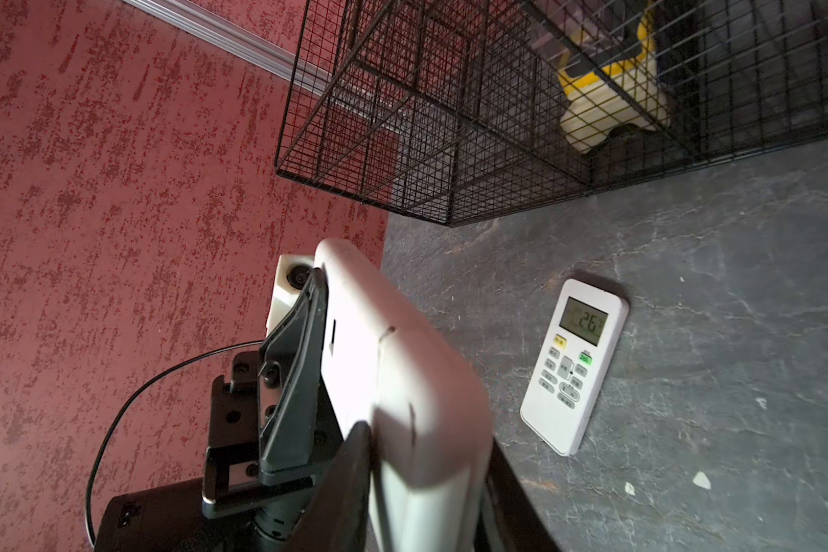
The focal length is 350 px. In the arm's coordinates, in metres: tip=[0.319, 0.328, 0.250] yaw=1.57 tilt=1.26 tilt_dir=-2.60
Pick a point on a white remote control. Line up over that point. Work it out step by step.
White remote control: at (591, 312)
Going straight down, the gripper lands at: (746, 435)
Gap right in the image ≈ -0.067 m
Gap up in the image ≈ 0.086 m
Image right, in the arm's axes = (cos(yaw), sin(yaw)) = (cos(1.57), sin(1.57)) = (0.001, 1.000)
Image up, in the arm's axes = (-sin(yaw), cos(yaw)) = (-1.000, 0.001)
Move = gap right × image right + gap up × image up = -0.067 × (0.001, 1.000) + 0.086 × (-1.000, 0.001) = (-0.086, -0.067) m
Goal = tip + move = (0.319, 0.328) + (-0.086, -0.067) = (0.233, 0.261) m
Length of the move = √((-0.086)² + (-0.067)²) = 0.109 m
Lined up already (within 0.02 m)? 0.109 ≥ 0.02, so no
